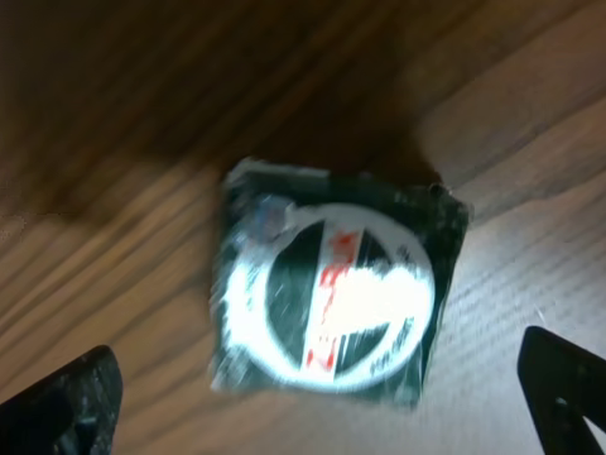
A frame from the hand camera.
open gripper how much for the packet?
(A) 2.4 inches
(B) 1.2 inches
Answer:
(A)
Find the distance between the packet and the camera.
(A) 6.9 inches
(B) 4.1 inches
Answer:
(B)
